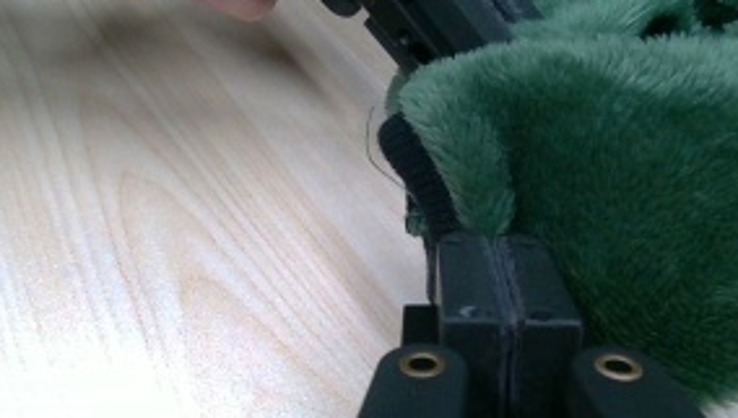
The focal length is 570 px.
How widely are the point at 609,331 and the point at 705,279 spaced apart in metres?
0.03

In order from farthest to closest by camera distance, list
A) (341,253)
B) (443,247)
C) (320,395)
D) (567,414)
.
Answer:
(341,253)
(320,395)
(443,247)
(567,414)

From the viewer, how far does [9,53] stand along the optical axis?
213mm

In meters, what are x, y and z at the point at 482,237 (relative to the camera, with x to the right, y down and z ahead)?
(0.019, 0.005, 0.091)

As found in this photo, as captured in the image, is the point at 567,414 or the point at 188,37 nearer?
the point at 567,414

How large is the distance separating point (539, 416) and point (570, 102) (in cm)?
5.4

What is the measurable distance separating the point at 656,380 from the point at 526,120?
0.05m

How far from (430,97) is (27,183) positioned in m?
0.14

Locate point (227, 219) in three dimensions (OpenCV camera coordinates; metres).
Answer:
(-0.037, 0.003, 0.157)

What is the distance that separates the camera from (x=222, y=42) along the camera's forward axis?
201mm

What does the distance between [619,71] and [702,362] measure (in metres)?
0.05

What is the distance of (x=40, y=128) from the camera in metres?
0.19

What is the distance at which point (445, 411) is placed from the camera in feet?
0.20

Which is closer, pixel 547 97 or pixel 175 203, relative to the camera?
pixel 547 97

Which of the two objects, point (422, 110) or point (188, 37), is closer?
point (422, 110)

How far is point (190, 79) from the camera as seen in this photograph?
7.58 inches

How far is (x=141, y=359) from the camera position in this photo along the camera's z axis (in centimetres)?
13.7

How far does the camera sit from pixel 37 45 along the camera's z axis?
21.4cm

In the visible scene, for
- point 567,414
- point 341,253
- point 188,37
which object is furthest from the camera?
point 188,37

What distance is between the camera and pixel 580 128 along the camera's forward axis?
101 millimetres

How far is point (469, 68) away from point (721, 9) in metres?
0.10

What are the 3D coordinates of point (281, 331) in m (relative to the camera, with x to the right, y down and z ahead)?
(-0.020, 0.029, 0.135)

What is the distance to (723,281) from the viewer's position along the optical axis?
0.321 feet
